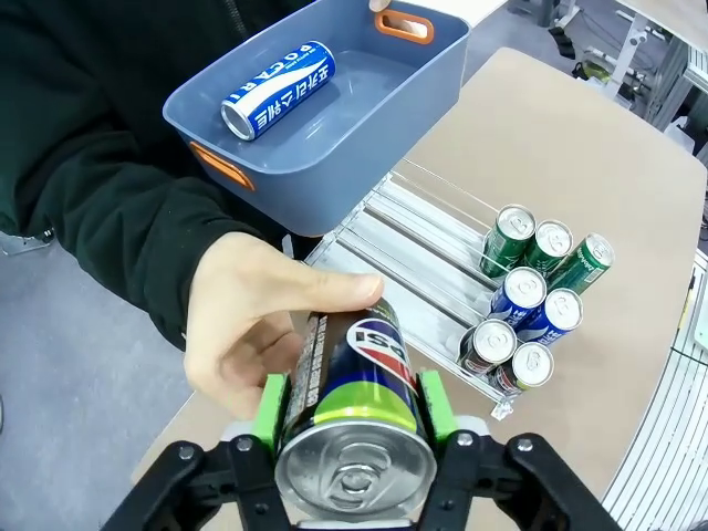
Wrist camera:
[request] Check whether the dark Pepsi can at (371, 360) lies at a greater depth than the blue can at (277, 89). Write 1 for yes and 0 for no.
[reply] 0
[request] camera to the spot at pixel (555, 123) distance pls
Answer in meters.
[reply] 0.71 m
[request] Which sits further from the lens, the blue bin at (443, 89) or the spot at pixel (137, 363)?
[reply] the spot at pixel (137, 363)
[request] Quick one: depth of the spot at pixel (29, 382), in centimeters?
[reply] 144 cm
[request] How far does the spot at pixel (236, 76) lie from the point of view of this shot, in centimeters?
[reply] 37 cm
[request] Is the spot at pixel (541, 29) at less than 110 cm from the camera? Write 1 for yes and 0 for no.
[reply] 0
